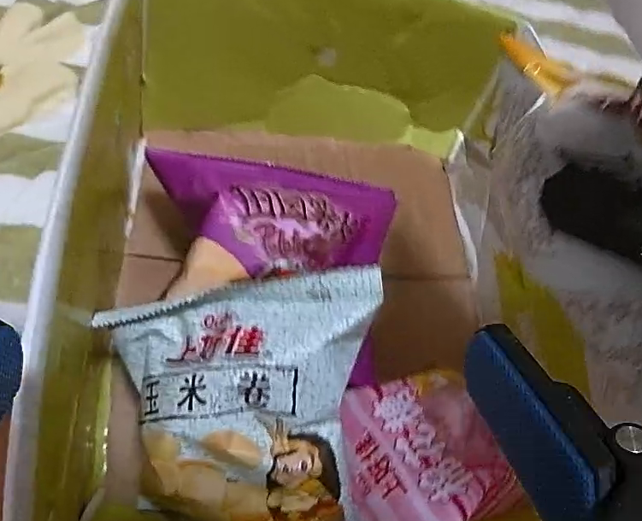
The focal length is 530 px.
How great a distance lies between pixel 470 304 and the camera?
13.16 inches

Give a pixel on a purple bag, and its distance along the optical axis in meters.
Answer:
(290, 219), 0.236 meters

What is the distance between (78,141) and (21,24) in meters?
0.53

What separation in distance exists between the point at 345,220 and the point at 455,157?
5.96 inches

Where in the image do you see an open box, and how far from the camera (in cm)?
(315, 39), 30.1 cm

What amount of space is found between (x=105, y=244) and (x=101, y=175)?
3.7cm

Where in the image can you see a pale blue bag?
[256,415]

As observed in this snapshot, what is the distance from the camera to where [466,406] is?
0.24 meters

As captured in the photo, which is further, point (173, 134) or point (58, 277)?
point (173, 134)

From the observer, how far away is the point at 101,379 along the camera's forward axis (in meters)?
0.23

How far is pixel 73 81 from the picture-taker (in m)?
0.53

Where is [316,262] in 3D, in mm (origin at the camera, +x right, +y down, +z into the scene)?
(-2, 1, 242)

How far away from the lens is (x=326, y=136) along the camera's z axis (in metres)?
0.35

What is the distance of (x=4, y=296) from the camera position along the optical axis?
41.0 centimetres

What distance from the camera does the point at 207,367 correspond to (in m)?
0.19

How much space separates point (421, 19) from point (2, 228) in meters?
0.40

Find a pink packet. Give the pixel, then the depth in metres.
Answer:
[418,475], 0.212 metres

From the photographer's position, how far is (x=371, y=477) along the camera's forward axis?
0.705ft

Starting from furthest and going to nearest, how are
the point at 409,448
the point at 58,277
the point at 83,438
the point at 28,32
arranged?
the point at 28,32 > the point at 409,448 > the point at 83,438 > the point at 58,277

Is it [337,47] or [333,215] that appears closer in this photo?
[333,215]

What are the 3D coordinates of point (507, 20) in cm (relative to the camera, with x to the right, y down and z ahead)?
(12.5, -14.9, 30.0)
